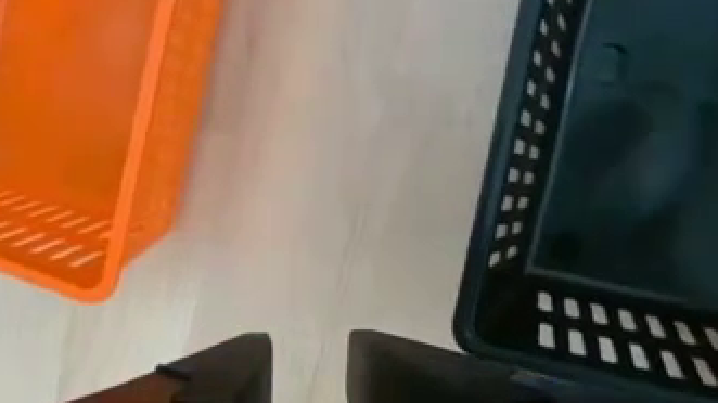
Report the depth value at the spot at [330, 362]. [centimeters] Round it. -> Estimated at 23 centimeters.
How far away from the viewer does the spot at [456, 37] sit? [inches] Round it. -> Approximately 9 inches.
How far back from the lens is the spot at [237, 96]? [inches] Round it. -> It's 9 inches away.
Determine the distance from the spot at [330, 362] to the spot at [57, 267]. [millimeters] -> Best guess: 92 millimeters.
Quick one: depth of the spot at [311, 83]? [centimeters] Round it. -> Its depth is about 23 centimeters.
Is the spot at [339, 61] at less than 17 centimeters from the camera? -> Nope.
